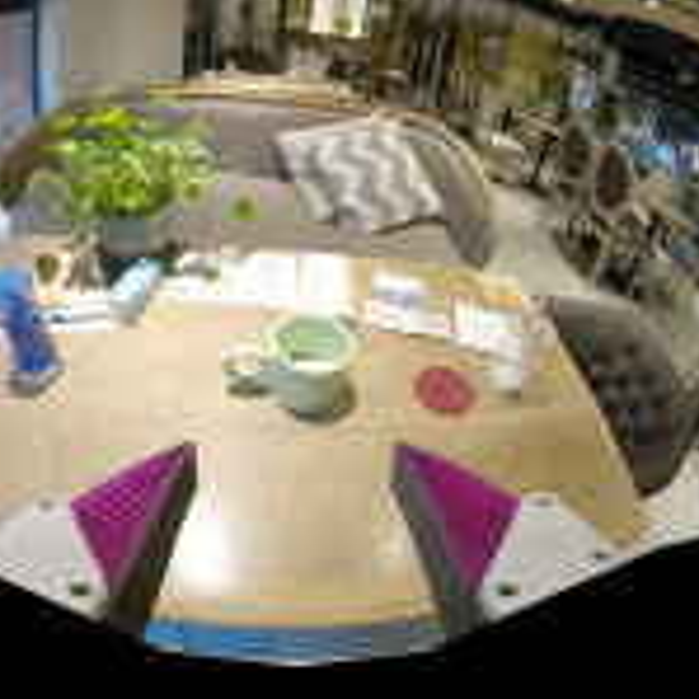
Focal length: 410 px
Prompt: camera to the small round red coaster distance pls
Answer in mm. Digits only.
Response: 586

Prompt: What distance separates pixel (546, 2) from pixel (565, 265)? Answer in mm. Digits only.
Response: 4878

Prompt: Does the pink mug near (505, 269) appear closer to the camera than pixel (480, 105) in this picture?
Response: Pink mug not found

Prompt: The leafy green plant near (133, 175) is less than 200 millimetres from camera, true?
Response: No

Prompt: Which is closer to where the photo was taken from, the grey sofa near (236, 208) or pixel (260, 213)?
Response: grey sofa near (236, 208)

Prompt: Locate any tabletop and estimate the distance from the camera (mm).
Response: (265, 494), 416 millimetres

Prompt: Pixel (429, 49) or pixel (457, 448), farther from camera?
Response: pixel (429, 49)

